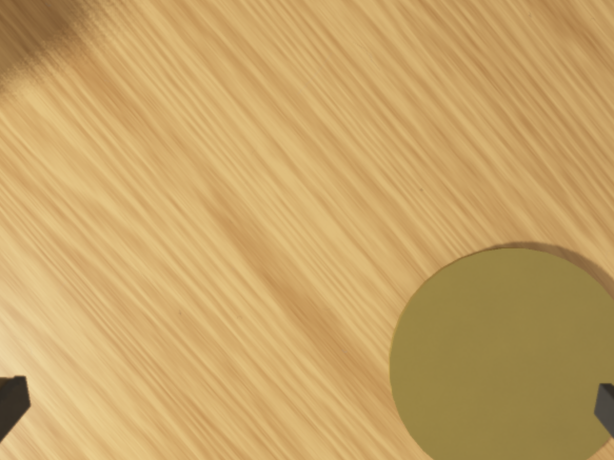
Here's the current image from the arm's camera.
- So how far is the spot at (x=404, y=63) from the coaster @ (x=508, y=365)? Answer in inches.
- About 4.9 inches
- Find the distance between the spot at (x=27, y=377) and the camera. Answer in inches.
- About 8.8 inches
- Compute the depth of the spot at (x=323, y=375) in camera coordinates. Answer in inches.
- About 8.7 inches
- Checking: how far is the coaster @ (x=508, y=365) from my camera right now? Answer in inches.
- About 8.4 inches
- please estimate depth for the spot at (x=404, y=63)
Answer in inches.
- About 8.4 inches
